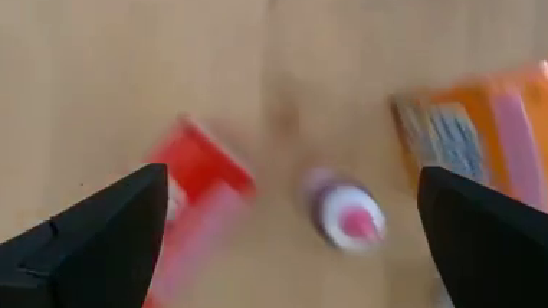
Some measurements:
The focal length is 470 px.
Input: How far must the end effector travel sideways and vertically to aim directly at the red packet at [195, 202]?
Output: left by 0.032 m, down by 0.047 m
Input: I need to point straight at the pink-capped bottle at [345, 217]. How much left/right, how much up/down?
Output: right by 0.035 m, down by 0.068 m
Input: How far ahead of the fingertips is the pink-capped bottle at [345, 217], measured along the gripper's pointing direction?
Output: 0.089 m
